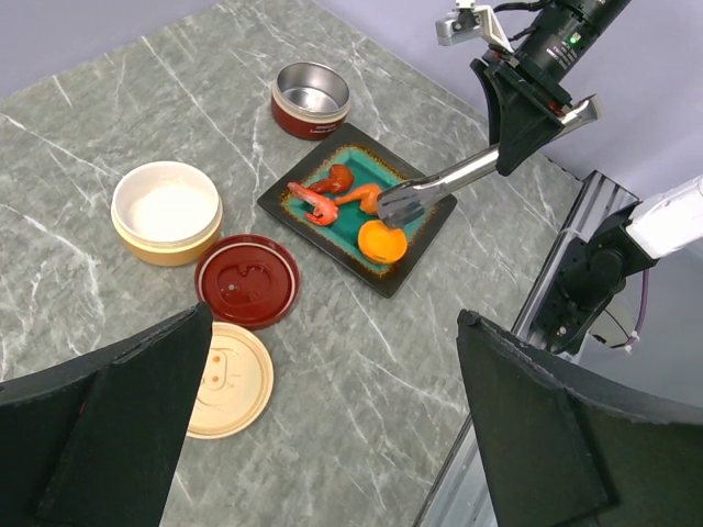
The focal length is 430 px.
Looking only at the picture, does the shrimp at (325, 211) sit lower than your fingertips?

No.

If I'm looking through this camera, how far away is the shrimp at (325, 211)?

Looking through the camera, the shrimp at (325, 211) is about 56.0 cm away.

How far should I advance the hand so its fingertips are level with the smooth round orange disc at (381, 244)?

Ignoring sideways offset, the smooth round orange disc at (381, 244) is ahead of the fingertips along the gripper's pointing direction by 28.0 cm.

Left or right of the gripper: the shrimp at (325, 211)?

Aligning the TCP with the shrimp at (325, 211) requires a shift to the left.

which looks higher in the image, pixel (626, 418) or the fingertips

The fingertips are higher in the image.

